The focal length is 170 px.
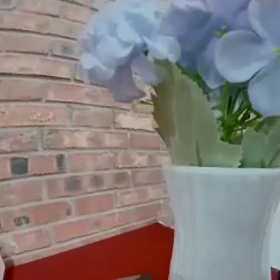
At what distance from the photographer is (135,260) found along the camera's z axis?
0.369 m

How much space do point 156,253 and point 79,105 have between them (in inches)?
16.96

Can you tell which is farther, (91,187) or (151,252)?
(91,187)

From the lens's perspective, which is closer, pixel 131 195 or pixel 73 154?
pixel 73 154

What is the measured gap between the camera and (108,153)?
0.532m

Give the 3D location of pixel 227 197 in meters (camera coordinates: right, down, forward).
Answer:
(0.039, 0.026, 0.070)

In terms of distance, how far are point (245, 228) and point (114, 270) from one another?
1.238ft

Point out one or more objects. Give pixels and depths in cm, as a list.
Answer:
- vase (219, 279): 6.8 cm

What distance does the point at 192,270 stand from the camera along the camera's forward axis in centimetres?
7.9

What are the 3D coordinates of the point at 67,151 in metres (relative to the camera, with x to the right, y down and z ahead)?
(-0.186, 0.023, 0.479)

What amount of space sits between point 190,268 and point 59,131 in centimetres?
46.4

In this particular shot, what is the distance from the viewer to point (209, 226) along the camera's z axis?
0.075m

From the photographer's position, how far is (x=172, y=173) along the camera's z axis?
0.292ft

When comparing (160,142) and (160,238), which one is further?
(160,142)

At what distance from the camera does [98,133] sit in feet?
1.714

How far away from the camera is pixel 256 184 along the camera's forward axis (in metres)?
0.065

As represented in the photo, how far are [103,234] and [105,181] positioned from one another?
6.14 inches

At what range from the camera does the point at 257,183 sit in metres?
0.065
